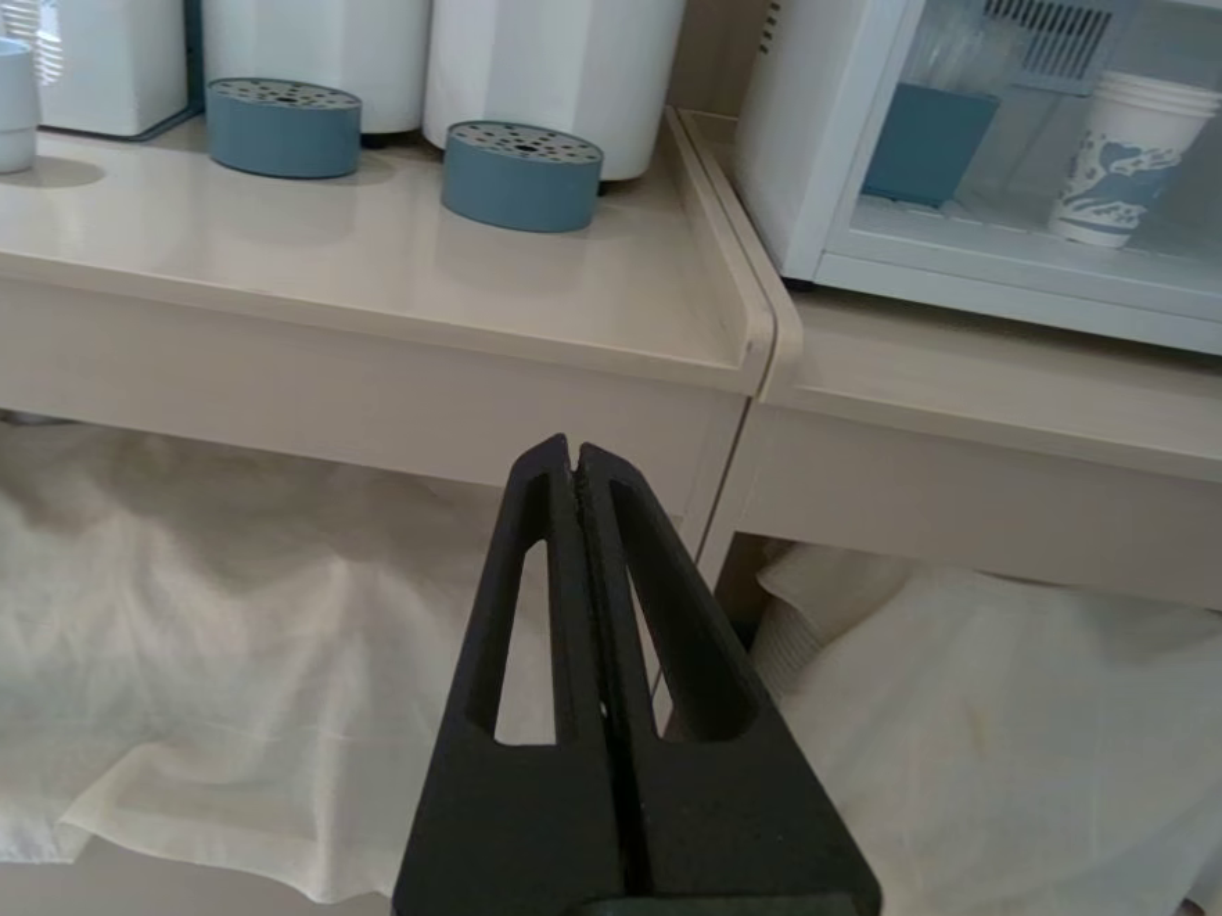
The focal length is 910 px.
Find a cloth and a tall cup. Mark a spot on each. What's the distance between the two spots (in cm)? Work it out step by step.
Cloth: pixel (146, 614), depth ≈ 76.9 cm
Tall cup: pixel (1143, 119), depth ≈ 57.3 cm
Offset in the image plane ≈ 79.0 cm
Depth offset = 76.9 - 57.3 = 19.6 cm
Total distance = sqrt(offset in the image plane^2 + depth offset^2) = sqrt(79.0^2 + 19.6^2) = 81.4 cm
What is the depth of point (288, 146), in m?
0.679
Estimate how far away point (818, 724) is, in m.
0.764
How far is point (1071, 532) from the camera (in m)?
0.544
